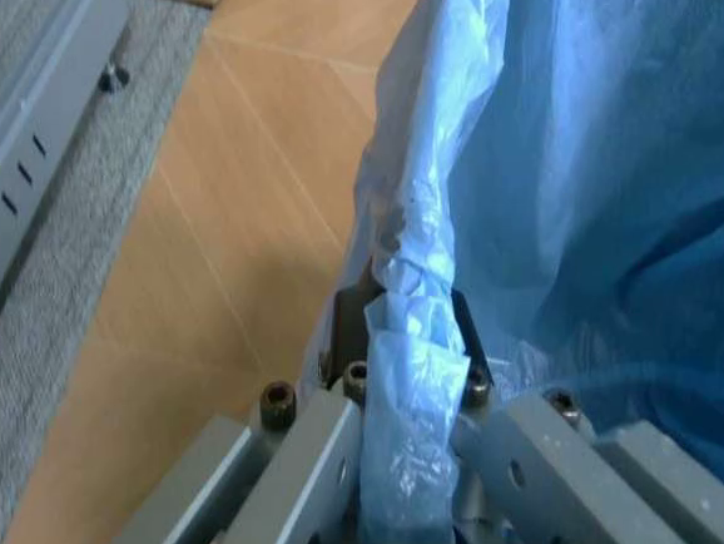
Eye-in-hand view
I need to know: is point 231,217 over 70 centimeters from the camera?
A: No
B: Yes
A

How far are point 231,217 and point 536,301 from each other?
A: 79.7 centimeters
B: 27.0 centimeters
C: 55.6 centimeters
D: 38.8 centimeters
D

Which lies at the greater depth: point 228,30 or point 536,301?
A: point 228,30
B: point 536,301
A

I'd like the distance from the camera to point 26,15.
A: 19.1 centimeters
B: 105.1 centimeters
C: 59.6 centimeters
D: 33.8 centimeters
C

What is the depth value of point 167,95?
A: 106.9 centimeters
B: 57.7 centimeters
B

What distance separates point 355,321 from the camera?
A: 6.2 centimeters
B: 3.3 centimeters
C: 11.6 centimeters
C

